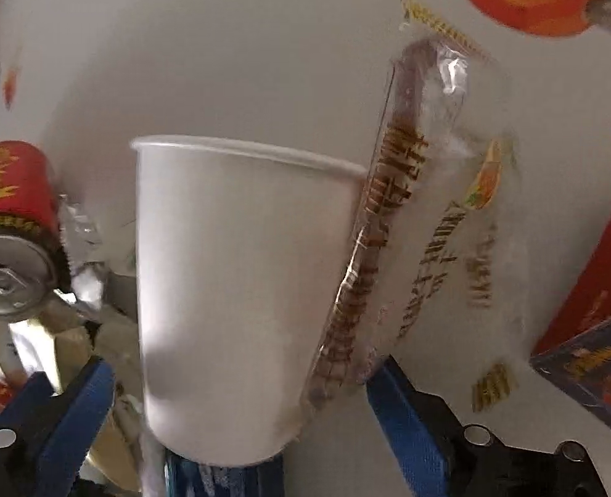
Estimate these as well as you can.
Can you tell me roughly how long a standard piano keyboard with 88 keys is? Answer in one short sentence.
A standard 88-key piano keyboard is roughly 1.2 metres long.
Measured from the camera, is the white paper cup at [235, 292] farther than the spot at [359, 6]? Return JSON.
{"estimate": false}
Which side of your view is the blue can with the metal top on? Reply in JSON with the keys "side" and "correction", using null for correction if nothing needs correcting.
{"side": "left", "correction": "The can is red, not blue."}
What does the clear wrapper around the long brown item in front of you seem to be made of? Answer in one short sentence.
It seems to be made of thin, clear plastic.
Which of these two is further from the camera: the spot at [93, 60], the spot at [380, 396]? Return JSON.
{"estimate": "spot at [93, 60]"}
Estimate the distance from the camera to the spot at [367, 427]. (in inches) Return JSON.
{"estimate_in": 4.8}
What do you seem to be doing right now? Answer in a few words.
Picking up packaged items
